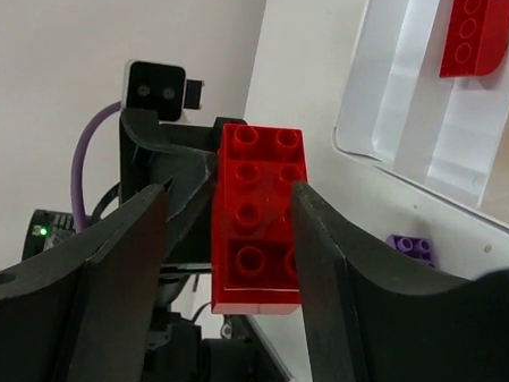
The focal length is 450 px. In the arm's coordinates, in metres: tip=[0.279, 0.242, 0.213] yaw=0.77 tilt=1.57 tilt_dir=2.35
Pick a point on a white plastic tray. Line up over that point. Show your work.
White plastic tray: at (449, 135)
Where the gripper would land: (262, 198)
Error right in the picture ≈ -0.053 m, after correcting for the viewing angle (in raw pixels, the point is right of the landing spot)
Error up in the picture ≈ 0.115 m
Picture right, in the arm's axes = (cos(yaw), sin(yaw)) = (cos(0.77), sin(0.77)) = (0.718, 0.696)
Picture up, in the arm's axes = (-sin(yaw), cos(yaw)) = (-0.696, 0.718)
Move = error right × picture right + error up × picture up = -0.053 × (0.718, 0.696) + 0.115 × (-0.696, 0.718) = (-0.118, 0.046) m
Goal = tip + move = (0.279, 0.242) + (-0.118, 0.046) = (0.161, 0.288) m
Length of the move = √((-0.118)² + 0.046²) = 0.127 m
Already lined up (within 0.02 m)? 0.127 ≥ 0.02, so no
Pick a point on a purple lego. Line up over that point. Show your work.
Purple lego: at (418, 248)
Where the gripper would land: (262, 198)
Error right in the picture ≈ -0.108 m, after correcting for the viewing angle (in raw pixels, the point is right of the landing spot)
Error up in the picture ≈ 0.054 m, after correcting for the viewing angle (in raw pixels, the point is below the landing spot)
Picture right, in the arm's axes = (cos(yaw), sin(yaw)) = (cos(0.77), sin(0.77)) = (0.718, 0.696)
Picture up, in the arm's axes = (-sin(yaw), cos(yaw)) = (-0.696, 0.718)
Move = error right × picture right + error up × picture up = -0.108 × (0.718, 0.696) + 0.054 × (-0.696, 0.718) = (-0.115, -0.036) m
Goal = tip + move = (0.279, 0.242) + (-0.115, -0.036) = (0.164, 0.206) m
Length of the move = √((-0.115)² + (-0.036)²) = 0.121 m
Already lined up (within 0.02 m)? 0.121 ≥ 0.02, so no
